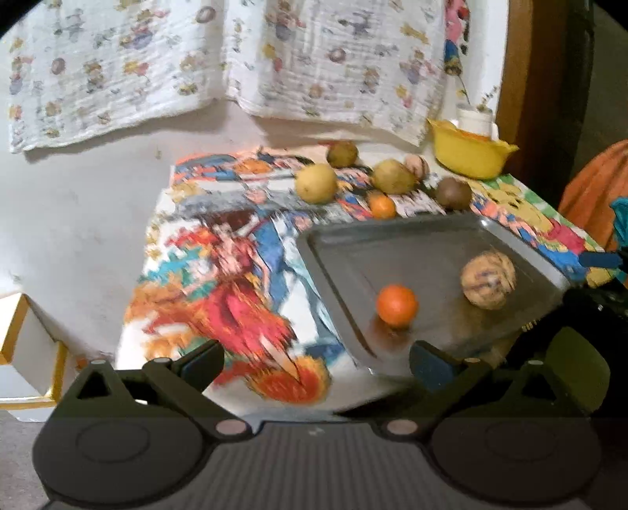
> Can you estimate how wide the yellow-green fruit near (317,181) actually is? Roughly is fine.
56 mm
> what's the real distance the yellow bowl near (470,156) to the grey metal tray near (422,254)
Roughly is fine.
364 mm
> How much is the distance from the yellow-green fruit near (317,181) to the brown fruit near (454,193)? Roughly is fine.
213 mm
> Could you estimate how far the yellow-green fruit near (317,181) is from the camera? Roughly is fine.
364 mm
